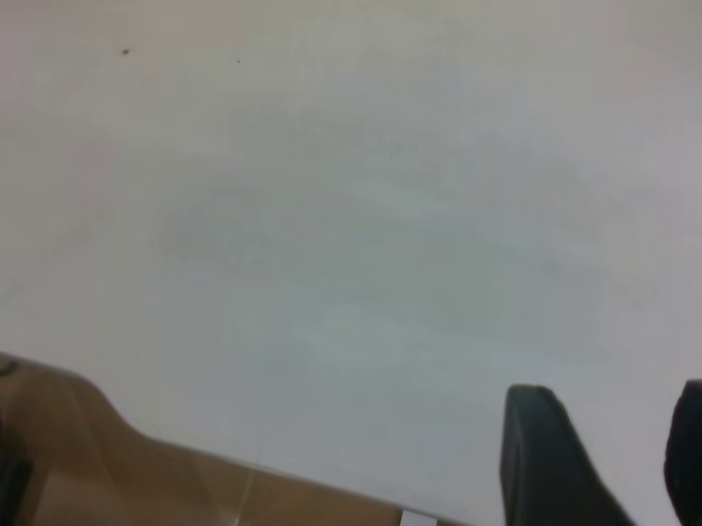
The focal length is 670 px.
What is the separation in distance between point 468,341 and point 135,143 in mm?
273

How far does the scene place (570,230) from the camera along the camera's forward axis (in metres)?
0.469

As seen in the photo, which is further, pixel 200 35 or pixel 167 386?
pixel 200 35

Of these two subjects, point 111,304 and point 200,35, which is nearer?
point 111,304

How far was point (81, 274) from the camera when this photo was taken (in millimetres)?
441

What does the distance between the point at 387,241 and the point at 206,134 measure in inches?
6.11

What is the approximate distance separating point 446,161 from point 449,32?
0.395 ft

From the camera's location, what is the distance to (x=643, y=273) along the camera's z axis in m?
0.458

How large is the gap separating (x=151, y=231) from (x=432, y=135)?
0.214 meters

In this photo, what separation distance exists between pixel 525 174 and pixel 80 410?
33.9 centimetres

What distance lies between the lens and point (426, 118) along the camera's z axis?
50.1 centimetres

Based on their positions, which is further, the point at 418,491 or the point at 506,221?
the point at 506,221

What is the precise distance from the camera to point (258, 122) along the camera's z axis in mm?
494

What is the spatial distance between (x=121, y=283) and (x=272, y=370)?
0.383 ft

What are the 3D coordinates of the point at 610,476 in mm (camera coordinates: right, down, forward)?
(159, 125, 404)

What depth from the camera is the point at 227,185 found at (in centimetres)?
47.2

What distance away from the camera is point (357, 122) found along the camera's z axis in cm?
49.8

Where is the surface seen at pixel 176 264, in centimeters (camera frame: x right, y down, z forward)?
(-11.3, -0.3, 44.7)

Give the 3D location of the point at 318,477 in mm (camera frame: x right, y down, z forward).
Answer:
(-16, 124, 396)

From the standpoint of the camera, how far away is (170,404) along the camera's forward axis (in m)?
0.410

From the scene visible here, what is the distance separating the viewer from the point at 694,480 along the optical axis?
0.119 m
